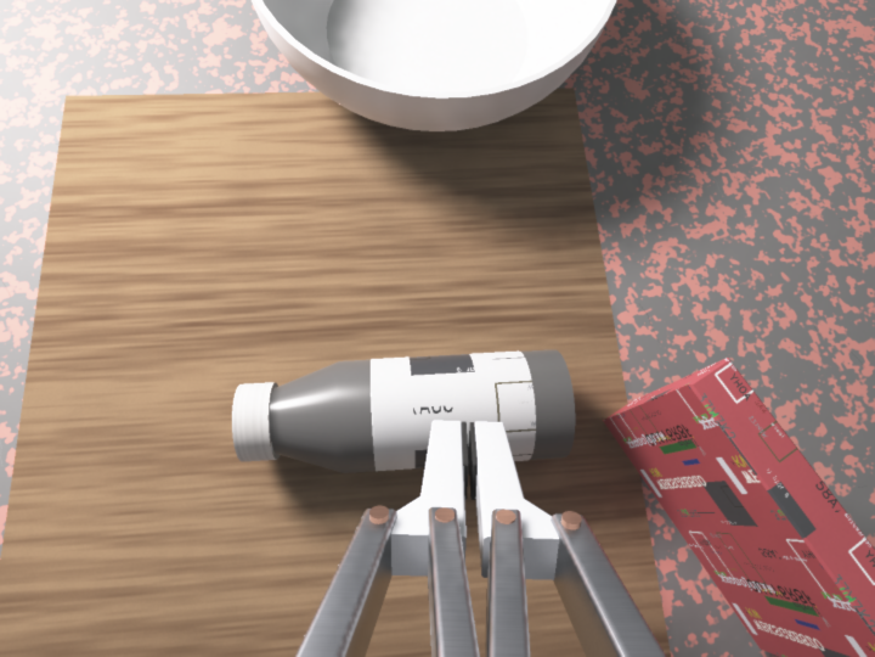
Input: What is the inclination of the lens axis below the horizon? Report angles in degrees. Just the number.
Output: 72
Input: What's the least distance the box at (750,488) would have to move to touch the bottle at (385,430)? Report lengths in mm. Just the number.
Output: 25
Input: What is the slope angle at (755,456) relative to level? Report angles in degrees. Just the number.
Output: 1
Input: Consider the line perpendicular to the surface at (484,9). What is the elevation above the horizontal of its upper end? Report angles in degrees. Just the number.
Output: 90
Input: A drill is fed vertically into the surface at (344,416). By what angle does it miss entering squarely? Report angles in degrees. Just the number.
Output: 9
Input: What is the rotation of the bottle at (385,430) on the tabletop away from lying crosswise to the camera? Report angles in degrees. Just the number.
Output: 4
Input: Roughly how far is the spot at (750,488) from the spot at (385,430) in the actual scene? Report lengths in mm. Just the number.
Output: 121
